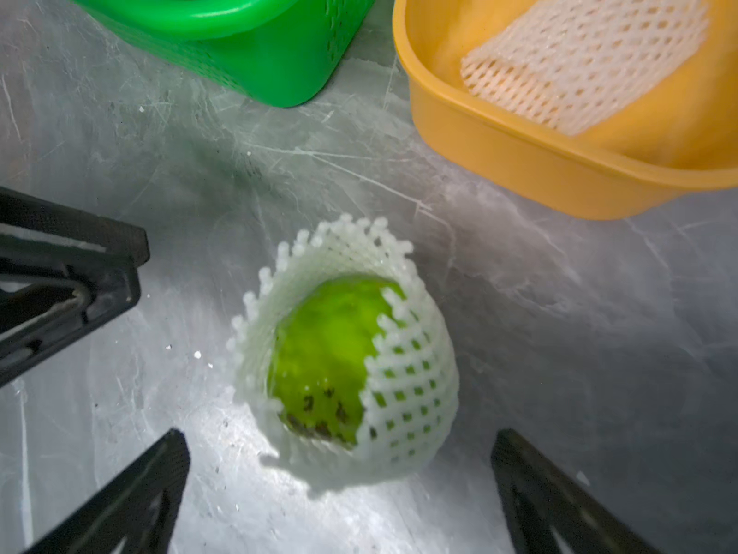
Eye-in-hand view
### What's the left-right, up-down, front-back correction to get the jaws on the yellow tray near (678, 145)?
Right by 180 millimetres, up by 70 millimetres, forward by 110 millimetres

### Is the green basket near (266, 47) less than 93 millimetres from the gripper's fingertips? (yes/no)
No

